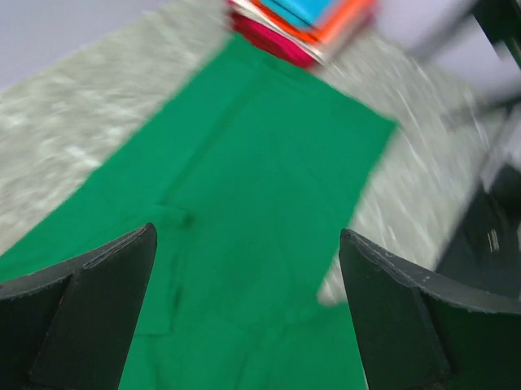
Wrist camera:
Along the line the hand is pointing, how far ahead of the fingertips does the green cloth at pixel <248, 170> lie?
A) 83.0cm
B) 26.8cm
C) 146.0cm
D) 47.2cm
B) 26.8cm
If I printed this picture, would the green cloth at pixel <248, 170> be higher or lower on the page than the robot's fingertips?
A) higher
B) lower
A) higher
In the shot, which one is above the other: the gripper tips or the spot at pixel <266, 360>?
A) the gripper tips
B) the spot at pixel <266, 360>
A) the gripper tips
